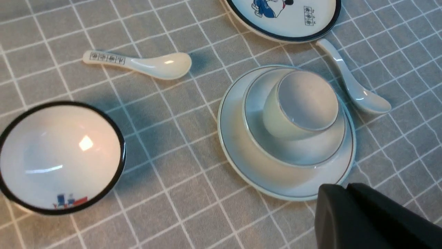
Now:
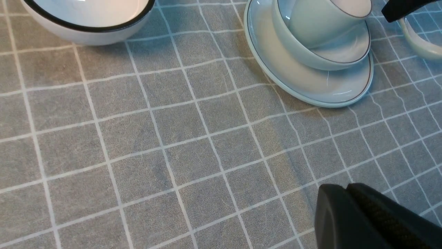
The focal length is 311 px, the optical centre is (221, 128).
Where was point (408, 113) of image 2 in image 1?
[398, 173]
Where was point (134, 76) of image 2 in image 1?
[121, 214]
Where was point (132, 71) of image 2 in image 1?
[119, 209]
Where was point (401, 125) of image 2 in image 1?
[392, 189]
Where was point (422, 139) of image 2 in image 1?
[414, 201]
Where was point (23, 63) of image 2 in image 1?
[22, 231]
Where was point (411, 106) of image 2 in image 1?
[402, 164]
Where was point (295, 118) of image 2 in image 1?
[280, 214]
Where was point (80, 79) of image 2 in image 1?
[74, 231]
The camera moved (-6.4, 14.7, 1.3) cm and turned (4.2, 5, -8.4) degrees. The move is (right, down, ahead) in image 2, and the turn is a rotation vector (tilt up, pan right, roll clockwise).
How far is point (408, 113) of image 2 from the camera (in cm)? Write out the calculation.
In image 1: (398, 173)
Lens distortion: small
With the camera's turn undone = (398, 173) rotated by (-4.2, -5, 8.4) degrees = (357, 217)
Parallax in y = 217 - 113 = 104 px
Pixels from centre = 217 - 128 = 89 px
Depth = (focal length * move down - pixels from centre * move ahead) / parallax = (311 * 14.7 - 89 * 1.3) / 104 = (4571.7 - 115.7) / 104 = 4456 / 104 = 42.8 cm
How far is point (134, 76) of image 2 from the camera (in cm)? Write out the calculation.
In image 1: (121, 214)
Lens distortion: small
With the camera's turn undone = (121, 214) rotated by (-4.2, -5, 8.4) degrees = (73, 224)
Parallax in y = 224 - 76 = 148 px
Pixels from centre = 224 - 128 = 96 px
Depth = (focal length * move down - pixels from centre * move ahead) / parallax = (311 * 14.7 - 96 * 1.3) / 148 = (4571.7 - 124.8) / 148 = 4446.9 / 148 = 30.0 cm
